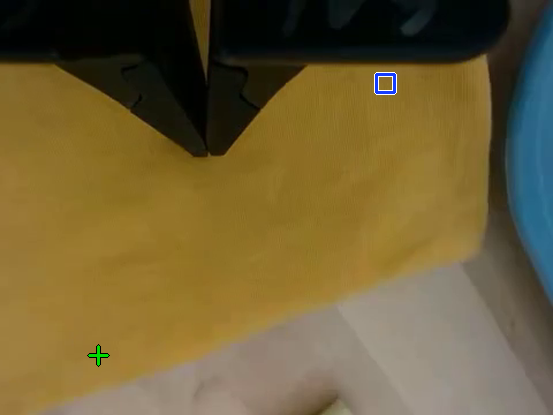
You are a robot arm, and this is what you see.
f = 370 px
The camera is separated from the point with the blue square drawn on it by 11.6 centimetres.
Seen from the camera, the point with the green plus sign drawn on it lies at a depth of 11.3 centimetres.
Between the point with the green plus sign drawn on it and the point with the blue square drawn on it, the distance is 12.3 centimetres.
